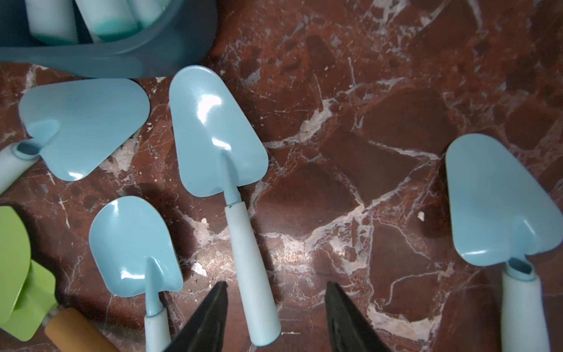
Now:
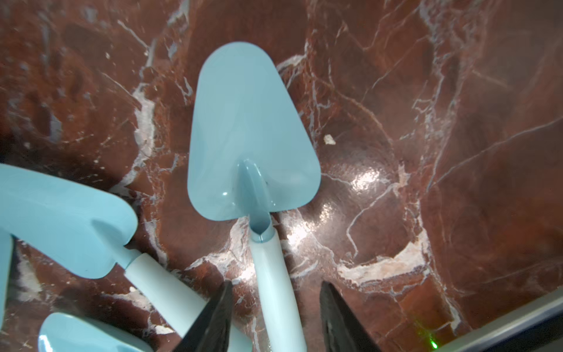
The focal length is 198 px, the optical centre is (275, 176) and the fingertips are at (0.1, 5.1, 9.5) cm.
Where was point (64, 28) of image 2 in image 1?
[312, 34]
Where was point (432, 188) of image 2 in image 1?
[461, 289]
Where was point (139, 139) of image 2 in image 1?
[303, 127]
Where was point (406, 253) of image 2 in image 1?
[420, 325]
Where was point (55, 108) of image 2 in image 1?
[264, 67]
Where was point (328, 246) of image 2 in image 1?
[373, 285]
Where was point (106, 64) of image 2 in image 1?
[321, 71]
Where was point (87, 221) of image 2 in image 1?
[219, 150]
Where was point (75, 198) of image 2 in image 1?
[233, 129]
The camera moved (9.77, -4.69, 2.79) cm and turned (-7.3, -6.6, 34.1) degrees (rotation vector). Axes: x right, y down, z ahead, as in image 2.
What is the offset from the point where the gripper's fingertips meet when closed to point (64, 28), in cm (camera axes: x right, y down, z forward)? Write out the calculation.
Same point in image 1: (312, 34)
Lens distortion: small
Without the rotation = (312, 34) rotated by (7.3, 6.6, -34.1) degrees = (235, -10)
Disparity in x = 235 - 64 = 171 px
Pixels from centre = 235 - 275 = -40 px
Depth = (focal length * move right - pixels from centre * move ahead) / disparity = (198 * 9.77 - (-40) * 2.79) / 171 = (1934.46 - (-111.6)) / 171 = 2046.06 / 171 = 12.0 cm
Right of the camera ≈ -12.9 cm
Down from the camera ≈ -8.5 cm
From the fingertips = (right, down, depth) - fingertips = (-12.9, -8.5, 12.0) - (0.1, 5.1, 9.5) = (-13.0, -13.6, 2.5) cm
Would closing now pinch that exact spot? no
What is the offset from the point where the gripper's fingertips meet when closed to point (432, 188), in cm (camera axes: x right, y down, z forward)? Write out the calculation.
Same point in image 1: (461, 289)
Lens distortion: small
Without the rotation = (461, 289) rotated by (7.3, 6.6, -34.1) degrees = (532, 132)
Disparity in x = 532 - 432 = 100 px
Pixels from centre = 532 - 275 = 257 px
Depth = (focal length * move right - pixels from centre * move ahead) / disparity = (198 * 9.77 - 257 * 2.79) / 100 = (1934.46 - 717.03) / 100 = 1217.43 / 100 = 12.2 cm
Right of the camera = (x - centre x) * depth / focal length = (432 - 275) * 12.2 / 198 = 9.7 cm
Down from the camera = (y - centre y) * depth / focal length = (188 - 176) * 12.2 / 198 = 0.7 cm
From the fingertips = (right, down, depth) - fingertips = (9.7, 0.7, 12.2) - (0.1, 5.1, 9.5) = (9.6, -4.4, 2.7) cm
Would closing now pinch that exact spot? no
